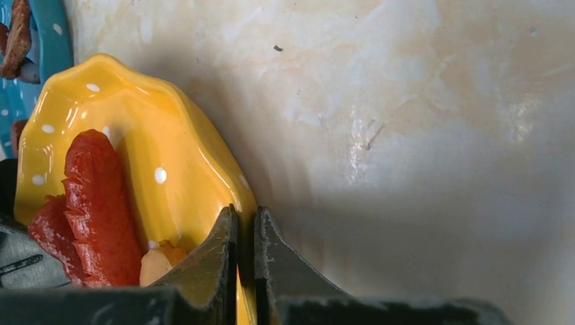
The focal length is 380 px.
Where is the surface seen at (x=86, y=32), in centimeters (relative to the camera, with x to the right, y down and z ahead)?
(-14.3, -9.3, 25.7)

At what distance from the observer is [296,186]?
0.475 feet

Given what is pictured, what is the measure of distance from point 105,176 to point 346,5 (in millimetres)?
135

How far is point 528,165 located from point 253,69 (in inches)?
3.95

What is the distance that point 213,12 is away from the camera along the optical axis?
0.544 ft

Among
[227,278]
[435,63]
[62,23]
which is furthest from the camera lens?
[62,23]

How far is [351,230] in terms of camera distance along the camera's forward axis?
0.429ft

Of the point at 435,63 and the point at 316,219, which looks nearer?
the point at 435,63

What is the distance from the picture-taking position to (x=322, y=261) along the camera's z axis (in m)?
0.140

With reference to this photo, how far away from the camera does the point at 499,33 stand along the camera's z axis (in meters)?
0.096

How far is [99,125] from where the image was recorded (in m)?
0.203

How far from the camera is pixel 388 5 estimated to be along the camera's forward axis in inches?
4.47

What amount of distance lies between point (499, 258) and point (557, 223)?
0.016 meters

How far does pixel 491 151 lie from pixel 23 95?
404 millimetres

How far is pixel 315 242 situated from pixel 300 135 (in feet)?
0.132

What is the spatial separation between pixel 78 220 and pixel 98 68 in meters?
0.074

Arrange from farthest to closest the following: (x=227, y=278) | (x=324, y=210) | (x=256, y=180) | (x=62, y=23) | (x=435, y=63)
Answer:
(x=62, y=23) → (x=256, y=180) → (x=324, y=210) → (x=435, y=63) → (x=227, y=278)

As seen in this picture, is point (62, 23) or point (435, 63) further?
point (62, 23)

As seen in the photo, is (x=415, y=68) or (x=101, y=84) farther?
(x=101, y=84)

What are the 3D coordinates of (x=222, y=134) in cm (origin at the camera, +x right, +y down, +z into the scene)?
(-3.0, -1.3, 17.0)

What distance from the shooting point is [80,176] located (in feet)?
0.574

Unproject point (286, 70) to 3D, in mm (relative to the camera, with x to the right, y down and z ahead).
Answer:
(-1, -35, 142)

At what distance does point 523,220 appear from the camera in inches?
3.82
